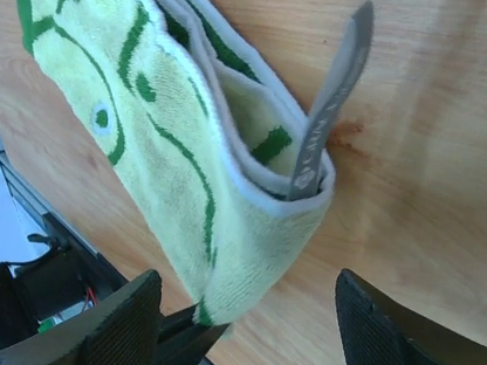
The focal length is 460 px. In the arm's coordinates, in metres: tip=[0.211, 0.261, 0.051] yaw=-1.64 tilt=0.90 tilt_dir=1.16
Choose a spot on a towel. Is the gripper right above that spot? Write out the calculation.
Towel: at (196, 124)
Going straight down, the gripper lands at: (292, 259)
Gap right in the image ~ -0.055 m
Gap up in the image ~ 0.033 m
Image right, in the arm's axes = (cos(yaw), sin(yaw)) = (cos(-1.64), sin(-1.64)) = (-0.069, -0.998)
Image up, in the arm's axes = (-sin(yaw), cos(yaw)) = (0.998, -0.069)
Move = gap right * image right + gap up * image up = -0.055 * (-0.069, -0.998) + 0.033 * (0.998, -0.069) = (0.037, 0.053) m
Goal = tip + move = (0.211, 0.261) + (0.037, 0.053) = (0.248, 0.314) m
Distance to move = sqrt(0.037**2 + 0.053**2) = 0.065 m
Lined up (within 0.02 m)? 0.065 >= 0.02, so no
